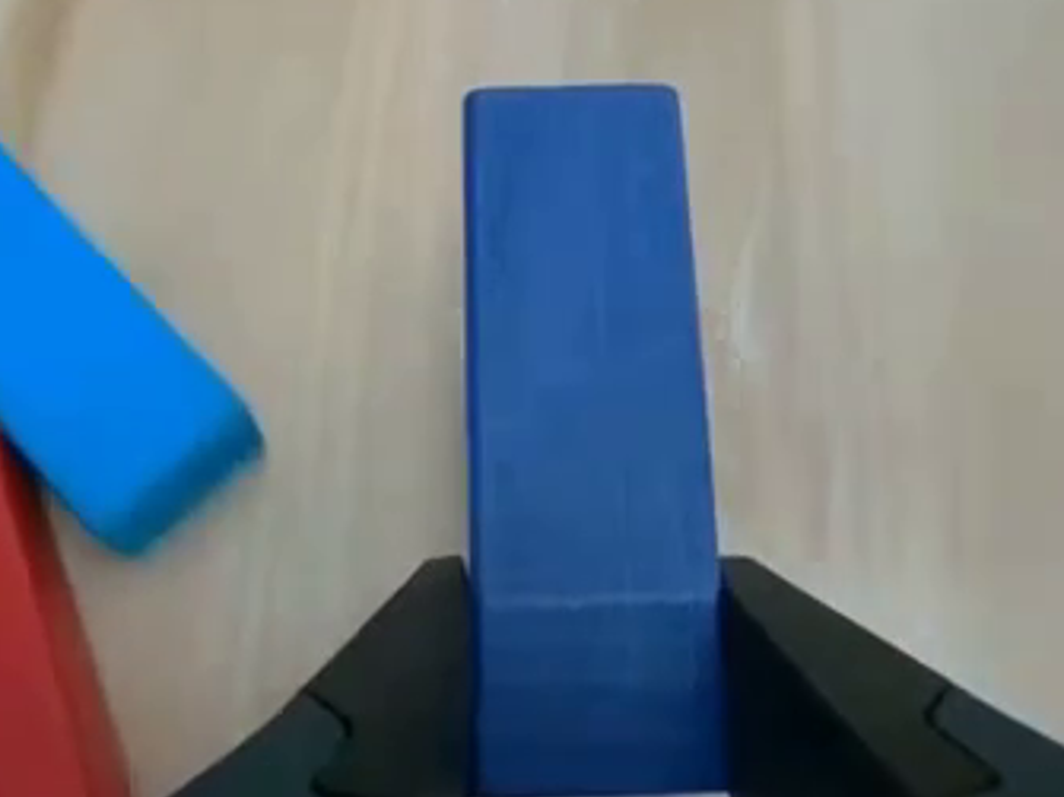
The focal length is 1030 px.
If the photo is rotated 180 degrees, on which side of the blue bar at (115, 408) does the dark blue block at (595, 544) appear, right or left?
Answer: Left.
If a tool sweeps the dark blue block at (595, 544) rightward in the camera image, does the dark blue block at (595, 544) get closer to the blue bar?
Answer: No.
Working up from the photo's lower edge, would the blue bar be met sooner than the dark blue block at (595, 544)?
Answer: No.
